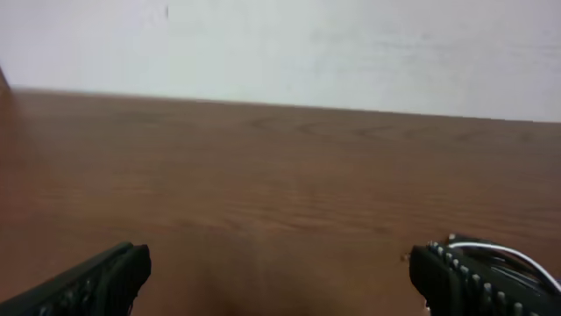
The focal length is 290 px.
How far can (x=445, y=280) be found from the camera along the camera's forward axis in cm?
8.2

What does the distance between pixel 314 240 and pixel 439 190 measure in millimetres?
214

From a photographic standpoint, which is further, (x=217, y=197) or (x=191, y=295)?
(x=217, y=197)

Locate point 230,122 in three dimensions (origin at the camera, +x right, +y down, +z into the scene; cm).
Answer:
(-9.7, -6.7, 53.0)

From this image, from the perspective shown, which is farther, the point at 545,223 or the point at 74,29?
the point at 74,29

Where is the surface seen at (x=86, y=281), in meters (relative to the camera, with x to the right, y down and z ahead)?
(-0.049, 0.031, 0.070)

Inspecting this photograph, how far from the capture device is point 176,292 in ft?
0.82

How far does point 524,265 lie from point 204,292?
311 millimetres

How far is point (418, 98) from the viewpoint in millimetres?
603

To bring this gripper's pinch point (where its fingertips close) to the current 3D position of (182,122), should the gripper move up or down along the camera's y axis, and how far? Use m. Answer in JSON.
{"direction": "up", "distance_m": 0.099}

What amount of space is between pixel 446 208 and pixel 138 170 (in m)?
0.42

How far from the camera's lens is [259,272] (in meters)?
0.27

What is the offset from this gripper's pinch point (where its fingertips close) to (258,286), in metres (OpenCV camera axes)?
(-0.022, 0.084, 0.165)

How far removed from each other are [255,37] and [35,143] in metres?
0.40

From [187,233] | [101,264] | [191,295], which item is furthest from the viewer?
[187,233]

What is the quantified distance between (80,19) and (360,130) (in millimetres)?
563

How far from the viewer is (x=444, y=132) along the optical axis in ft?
1.83

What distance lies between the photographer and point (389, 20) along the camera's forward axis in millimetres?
519

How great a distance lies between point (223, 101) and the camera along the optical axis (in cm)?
60.6

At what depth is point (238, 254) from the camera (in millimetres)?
288

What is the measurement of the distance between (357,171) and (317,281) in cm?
20.0

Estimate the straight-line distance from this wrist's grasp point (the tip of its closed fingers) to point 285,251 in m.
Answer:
0.21

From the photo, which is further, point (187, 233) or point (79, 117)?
point (79, 117)

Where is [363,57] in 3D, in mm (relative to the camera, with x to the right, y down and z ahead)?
(157, -197, 556)

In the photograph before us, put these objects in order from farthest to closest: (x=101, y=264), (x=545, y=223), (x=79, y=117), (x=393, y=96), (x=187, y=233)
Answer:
(x=393, y=96), (x=79, y=117), (x=545, y=223), (x=187, y=233), (x=101, y=264)

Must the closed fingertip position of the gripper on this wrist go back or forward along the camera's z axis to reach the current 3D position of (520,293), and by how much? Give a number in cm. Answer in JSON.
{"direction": "back", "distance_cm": 3.3}

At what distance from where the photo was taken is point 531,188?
0.42 metres
